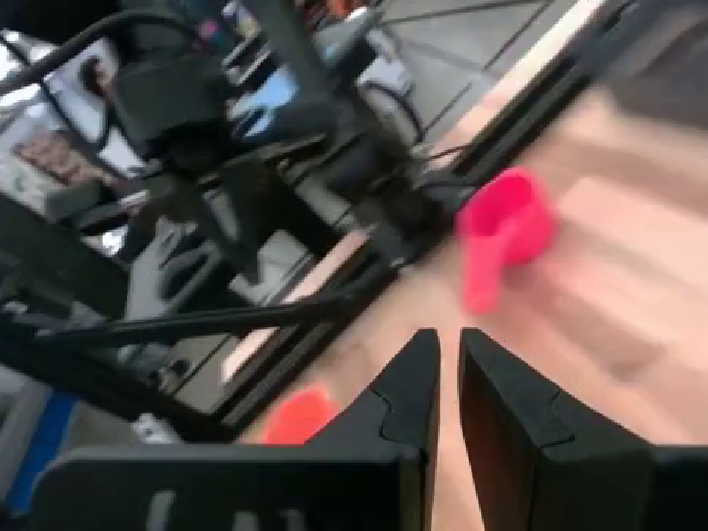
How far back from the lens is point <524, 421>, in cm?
6.5 centimeters.

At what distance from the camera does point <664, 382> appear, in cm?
27.5 centimeters.

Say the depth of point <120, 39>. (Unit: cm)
30.4 centimeters.

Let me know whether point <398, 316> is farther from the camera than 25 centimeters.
Yes.

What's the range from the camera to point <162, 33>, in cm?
31.3 centimeters.

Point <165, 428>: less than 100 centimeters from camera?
Yes.

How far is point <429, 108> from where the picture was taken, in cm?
267.8 centimeters.

